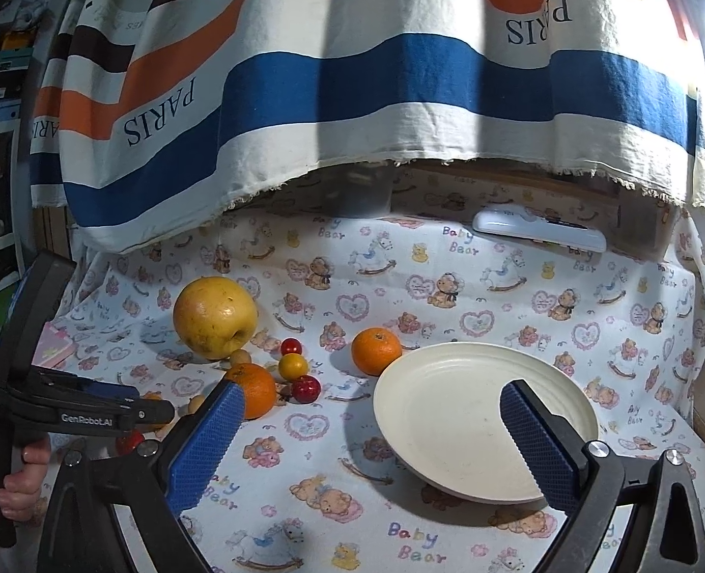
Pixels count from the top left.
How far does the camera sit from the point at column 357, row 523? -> Around 15.1 cm.
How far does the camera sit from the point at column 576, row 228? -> Around 23.8 cm.
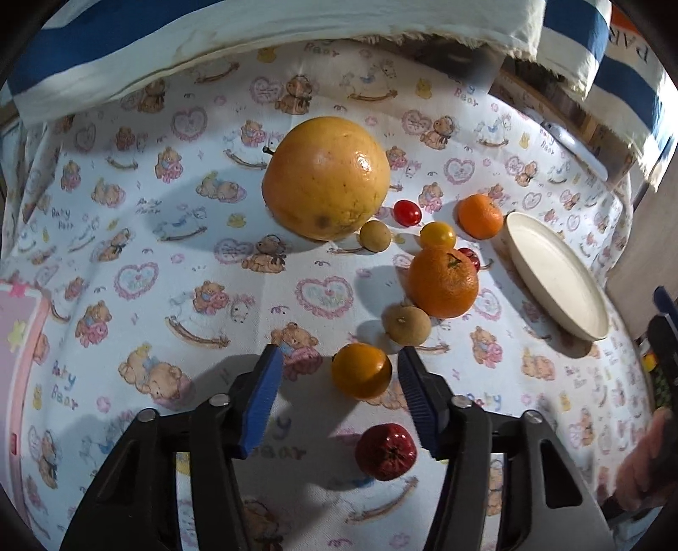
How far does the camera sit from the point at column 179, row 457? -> Around 8.3 cm.
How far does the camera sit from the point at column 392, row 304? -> Around 16.8 cm.
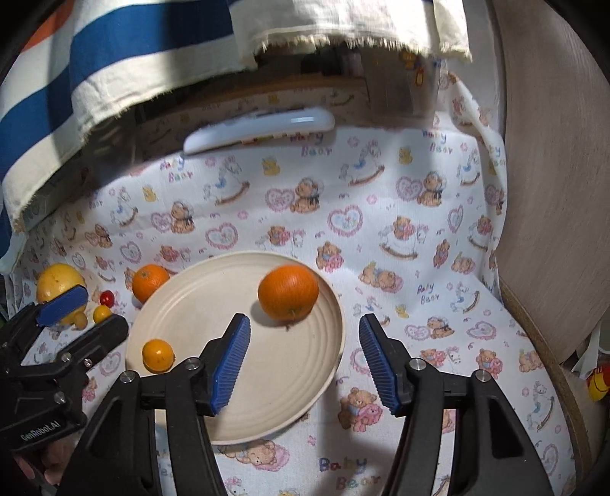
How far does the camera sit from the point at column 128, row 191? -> Around 19.2 cm.
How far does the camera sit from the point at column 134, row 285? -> Around 21.4 cm.
